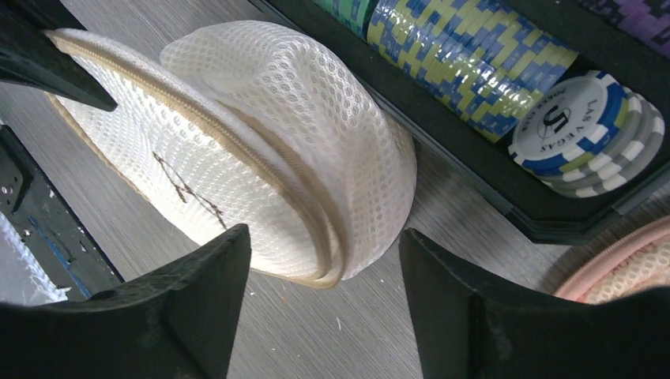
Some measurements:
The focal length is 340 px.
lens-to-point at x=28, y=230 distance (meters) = 0.398
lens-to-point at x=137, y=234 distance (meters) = 0.324
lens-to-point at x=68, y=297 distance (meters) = 0.392
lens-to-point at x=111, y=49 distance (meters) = 0.110
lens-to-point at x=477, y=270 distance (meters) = 0.096
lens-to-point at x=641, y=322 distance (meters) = 0.038
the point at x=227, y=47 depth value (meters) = 0.142
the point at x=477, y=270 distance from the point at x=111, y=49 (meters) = 0.132
